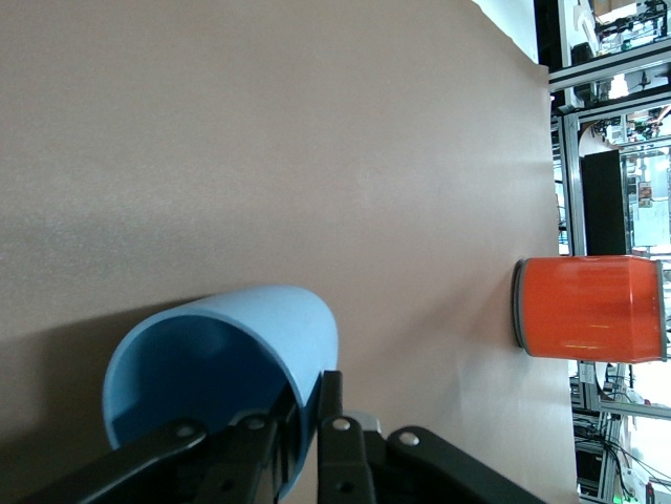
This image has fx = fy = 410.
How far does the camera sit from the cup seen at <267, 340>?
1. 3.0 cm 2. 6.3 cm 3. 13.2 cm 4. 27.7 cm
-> 3
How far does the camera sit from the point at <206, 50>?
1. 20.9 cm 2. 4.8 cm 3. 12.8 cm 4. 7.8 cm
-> 1
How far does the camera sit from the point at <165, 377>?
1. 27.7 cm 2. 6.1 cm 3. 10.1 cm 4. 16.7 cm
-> 4
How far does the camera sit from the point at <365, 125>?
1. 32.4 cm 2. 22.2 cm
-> 1
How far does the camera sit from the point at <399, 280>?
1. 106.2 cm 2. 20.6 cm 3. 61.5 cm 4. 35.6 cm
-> 4
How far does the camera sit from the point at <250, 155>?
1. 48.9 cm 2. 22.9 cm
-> 2
